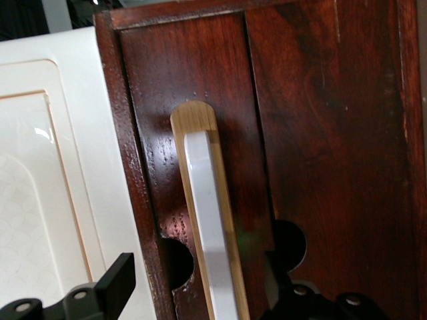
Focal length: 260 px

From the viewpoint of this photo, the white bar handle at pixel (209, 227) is 0.145 meters away.
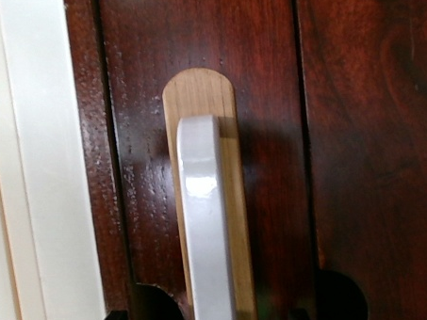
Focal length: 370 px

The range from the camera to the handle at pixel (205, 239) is 0.122 meters.
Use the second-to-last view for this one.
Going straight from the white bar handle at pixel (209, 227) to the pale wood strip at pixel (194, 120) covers 0.067 meters.
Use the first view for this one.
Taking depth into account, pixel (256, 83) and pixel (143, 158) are 0.088 meters apart.
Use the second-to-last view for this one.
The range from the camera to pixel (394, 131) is 0.170 meters.
